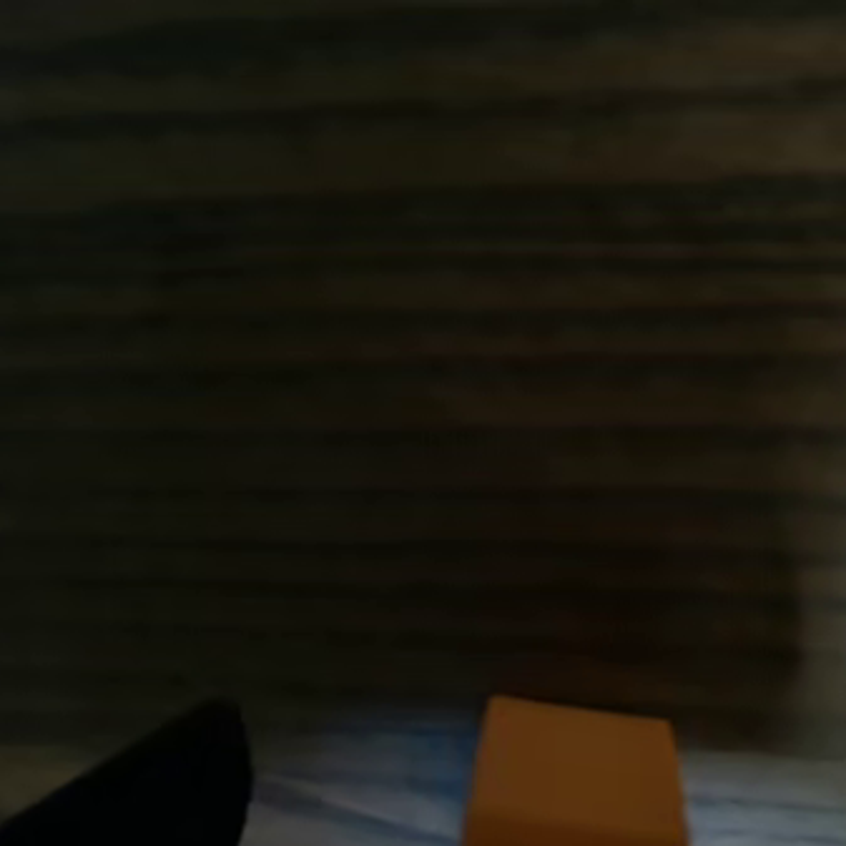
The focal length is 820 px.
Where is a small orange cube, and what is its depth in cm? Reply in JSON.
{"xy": [576, 802], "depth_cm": 9.2}
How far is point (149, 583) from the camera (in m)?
0.112
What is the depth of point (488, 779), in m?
0.095
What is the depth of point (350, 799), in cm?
12.0
